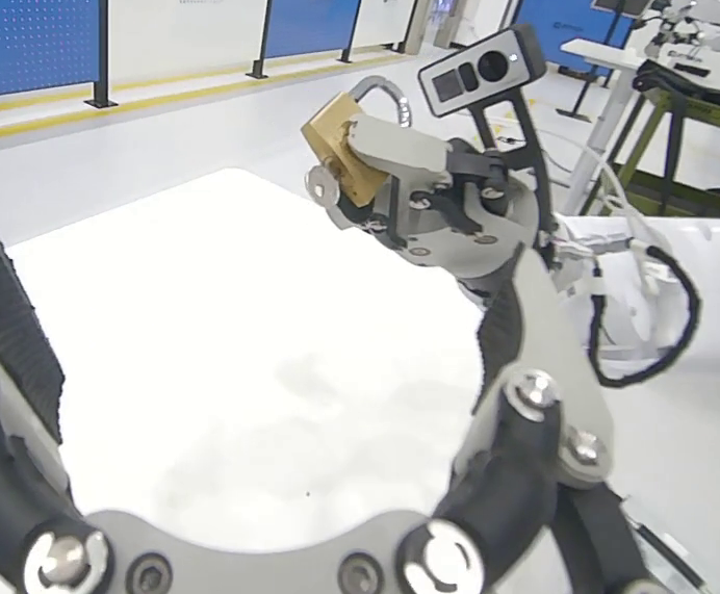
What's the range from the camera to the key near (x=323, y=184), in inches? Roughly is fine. 9 inches
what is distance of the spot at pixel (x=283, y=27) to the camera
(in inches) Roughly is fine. 140 inches
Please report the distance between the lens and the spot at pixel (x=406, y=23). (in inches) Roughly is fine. 207 inches
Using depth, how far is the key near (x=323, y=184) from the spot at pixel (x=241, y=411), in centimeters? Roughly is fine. 28 centimeters
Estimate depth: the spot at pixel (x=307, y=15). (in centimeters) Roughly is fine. 373 centimeters
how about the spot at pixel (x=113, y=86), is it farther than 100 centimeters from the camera yes
